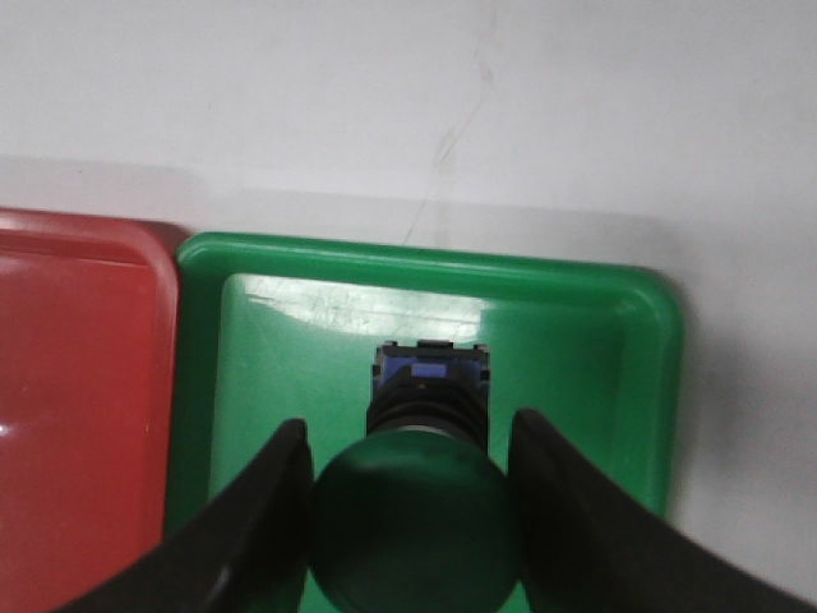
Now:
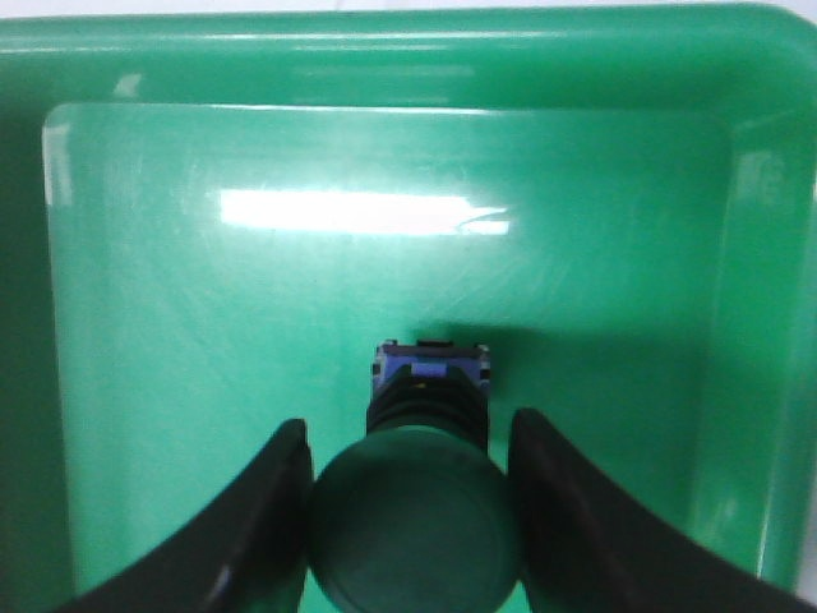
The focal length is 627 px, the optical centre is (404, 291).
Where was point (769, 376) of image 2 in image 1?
[636, 462]
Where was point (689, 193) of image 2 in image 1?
[598, 353]
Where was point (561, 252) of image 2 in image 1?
[525, 381]
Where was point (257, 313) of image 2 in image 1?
[337, 406]
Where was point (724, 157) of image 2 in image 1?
[616, 335]
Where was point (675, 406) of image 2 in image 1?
hidden
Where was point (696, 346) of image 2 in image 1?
[602, 443]
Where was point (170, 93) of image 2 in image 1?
[299, 273]
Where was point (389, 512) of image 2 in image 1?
moved
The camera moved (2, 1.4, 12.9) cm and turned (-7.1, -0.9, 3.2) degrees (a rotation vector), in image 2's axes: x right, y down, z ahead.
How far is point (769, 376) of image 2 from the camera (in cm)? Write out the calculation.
In image 1: (636, 462)
Lens distortion: small
Without the rotation = (636, 462) rotated by (7.1, 0.9, -3.2) degrees = (648, 369)
Disparity in x = 648 - 769 = -121 px
Pixels from centre = 648 - 404 = 244 px
Depth = (focal length * move right - pixels from centre * move ahead) / disparity = (627 * 2 - 244 * 12.9) / (-121) = (1254 - 3147.6) / (-121) = -1893.6 / (-121) = 15.6 cm
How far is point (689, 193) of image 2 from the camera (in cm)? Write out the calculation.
In image 1: (598, 353)
Lens distortion: small
Without the rotation = (598, 353) rotated by (7.1, 0.9, -3.2) degrees = (609, 264)
Disparity in x = 609 - 689 = -80 px
Pixels from centre = 609 - 404 = 205 px
Depth = (focal length * move right - pixels from centre * move ahead) / disparity = (627 * 2 - 205 * 12.9) / (-80) = (1254 - 2644.5) / (-80) = -1390.5 / (-80) = 17.4 cm
